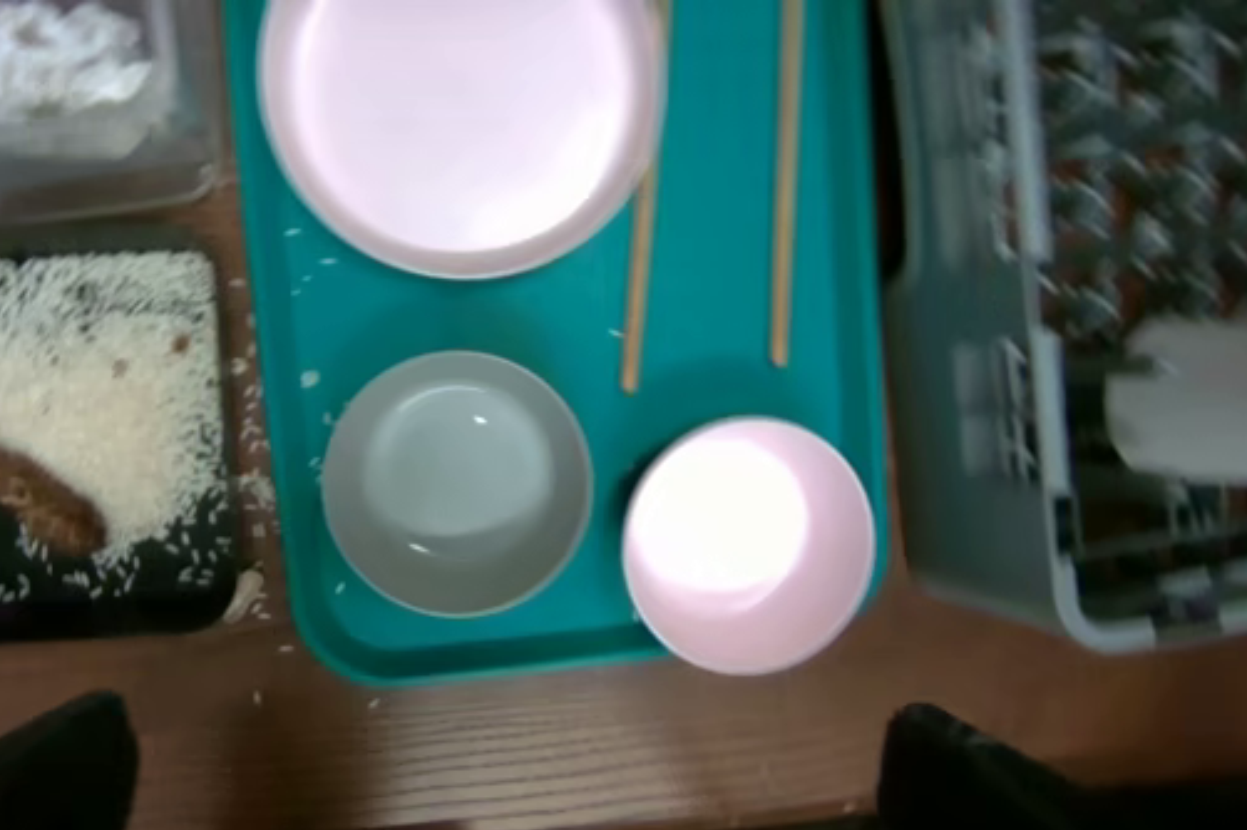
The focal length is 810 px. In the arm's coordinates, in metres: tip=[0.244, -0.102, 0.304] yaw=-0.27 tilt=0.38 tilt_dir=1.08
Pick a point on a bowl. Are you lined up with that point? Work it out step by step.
Bowl: pixel (455, 470)
Where the gripper would land: (455, 465)
Gap right in the picture ~ 0.000 m
Gap up in the picture ~ -0.003 m
Picture right, in the arm's axes = (cos(yaw), sin(yaw)) = (cos(-0.27), sin(-0.27)) = (0.964, -0.267)
Picture up, in the arm's axes = (-sin(yaw), cos(yaw)) = (0.267, 0.964)
Move = gap right * picture right + gap up * picture up = 0.000 * (0.964, -0.267) + (-0.003) * (0.267, 0.964) = (-0.001, -0.003) m
Goal = tip + move = (0.244, -0.102) + (-0.001, -0.003) = (0.243, -0.105) m
Distance to move = sqrt((-0.001)**2 + (-0.003)**2) = 0.003 m
Lined up (within 0.02 m)? 0.003 < 0.02, so yes
